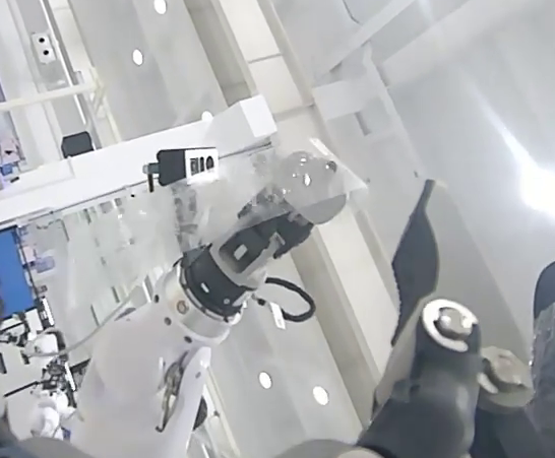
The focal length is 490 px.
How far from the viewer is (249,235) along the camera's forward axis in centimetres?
39.4

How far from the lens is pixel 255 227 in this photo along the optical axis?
39.1 cm

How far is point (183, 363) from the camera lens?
44.3cm

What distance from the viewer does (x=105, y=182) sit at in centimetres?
695.7
